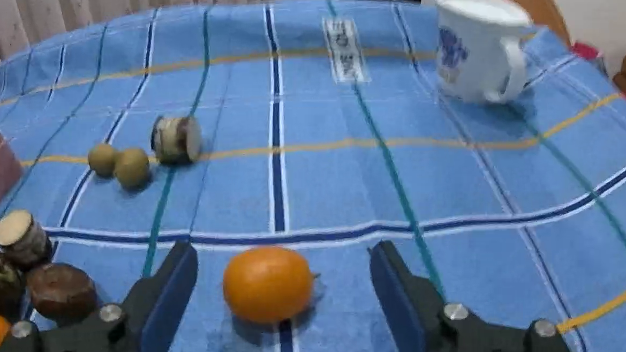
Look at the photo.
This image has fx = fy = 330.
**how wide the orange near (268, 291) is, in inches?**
1.5

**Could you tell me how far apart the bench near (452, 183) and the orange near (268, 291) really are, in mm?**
145

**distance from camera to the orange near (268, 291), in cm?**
12.7

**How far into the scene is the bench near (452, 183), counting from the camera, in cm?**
19.8

